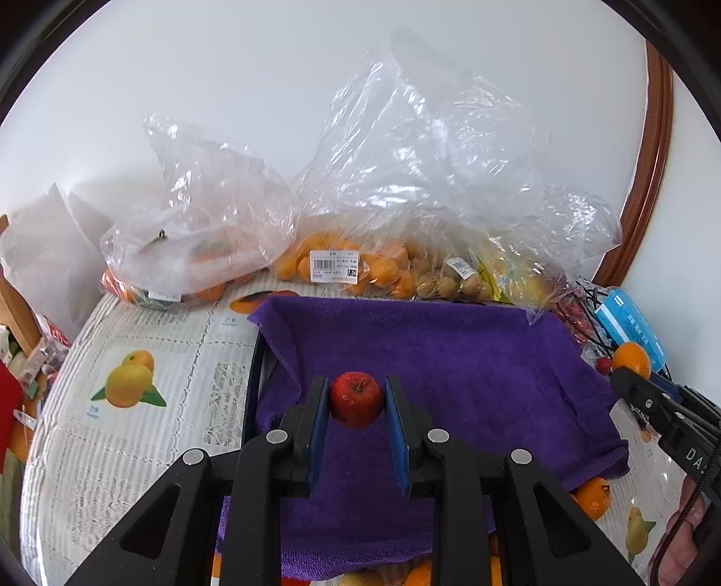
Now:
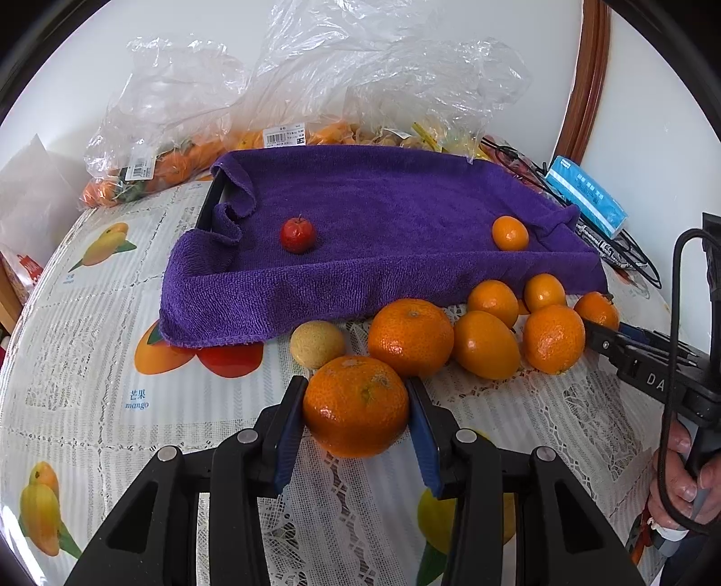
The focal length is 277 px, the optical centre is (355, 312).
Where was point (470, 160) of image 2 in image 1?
[530, 319]
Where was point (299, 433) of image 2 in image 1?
on the gripper
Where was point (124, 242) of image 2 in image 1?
[151, 388]
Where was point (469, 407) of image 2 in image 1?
out of view
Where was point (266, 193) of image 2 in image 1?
[311, 364]
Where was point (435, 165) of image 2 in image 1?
[493, 322]
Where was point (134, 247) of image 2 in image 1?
[164, 403]
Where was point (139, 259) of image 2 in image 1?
[171, 429]
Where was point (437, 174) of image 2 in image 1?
[493, 332]
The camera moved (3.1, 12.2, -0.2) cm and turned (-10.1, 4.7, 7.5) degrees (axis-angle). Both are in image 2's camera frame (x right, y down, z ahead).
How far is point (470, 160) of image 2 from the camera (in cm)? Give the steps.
Same point in image 1: (530, 319)
Lens distortion: too large to triangulate
Depth by eye ≈ 28.7 cm
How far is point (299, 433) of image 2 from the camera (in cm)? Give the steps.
Same point in image 1: it moves with the camera, so can't triangulate
Depth by eye ≈ 9.3 cm
